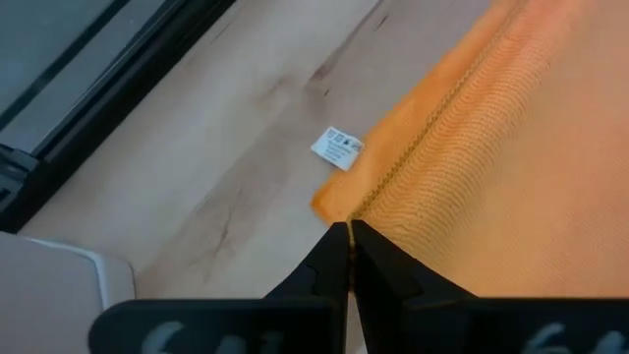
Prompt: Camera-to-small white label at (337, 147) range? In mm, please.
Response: roughly 202 millimetres

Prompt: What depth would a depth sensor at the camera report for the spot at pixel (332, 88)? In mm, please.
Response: roughly 214 millimetres

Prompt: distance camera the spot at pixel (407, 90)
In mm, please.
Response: roughly 205 millimetres

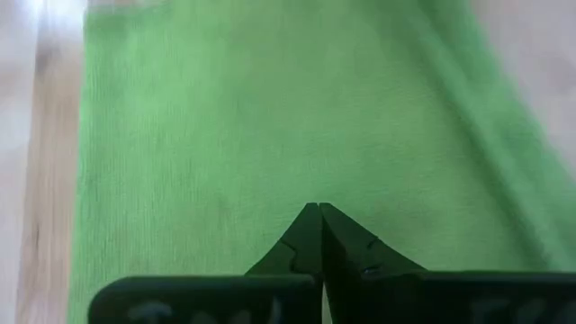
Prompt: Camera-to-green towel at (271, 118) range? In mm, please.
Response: roughly 142 millimetres

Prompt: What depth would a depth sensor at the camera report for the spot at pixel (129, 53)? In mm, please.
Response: roughly 183 millimetres

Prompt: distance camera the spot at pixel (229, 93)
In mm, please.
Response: roughly 153 millimetres

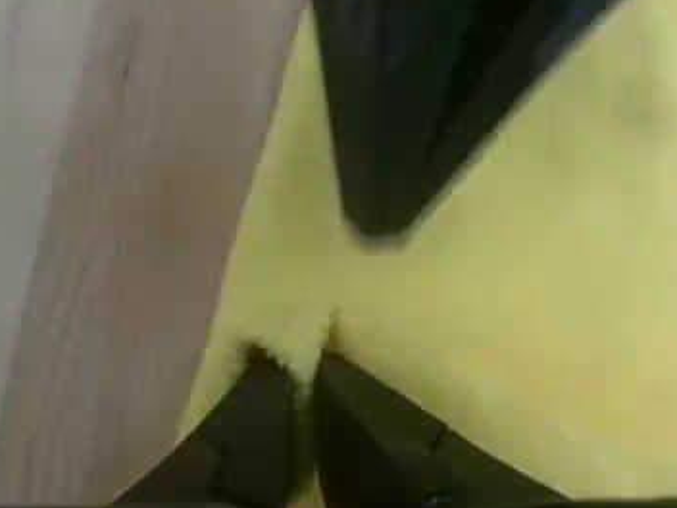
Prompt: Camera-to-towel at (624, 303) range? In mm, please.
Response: roughly 159 millimetres

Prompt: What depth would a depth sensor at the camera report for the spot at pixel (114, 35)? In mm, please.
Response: roughly 142 millimetres

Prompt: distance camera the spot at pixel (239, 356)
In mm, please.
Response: roughly 127 millimetres

